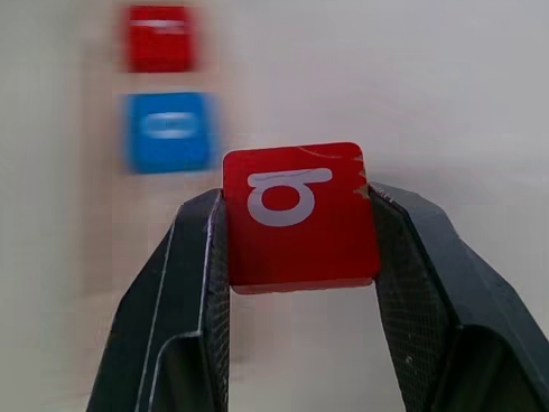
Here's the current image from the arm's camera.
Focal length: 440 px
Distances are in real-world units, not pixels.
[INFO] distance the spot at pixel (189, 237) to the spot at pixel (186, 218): 8 millimeters
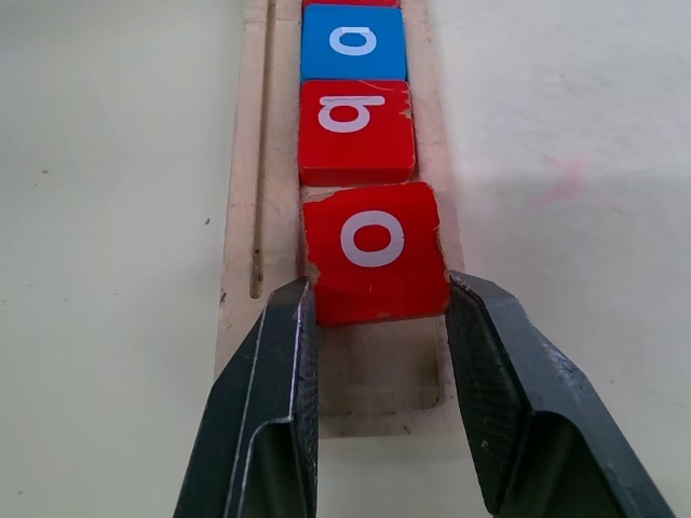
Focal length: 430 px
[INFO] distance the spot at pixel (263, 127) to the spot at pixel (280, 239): 35 millimeters
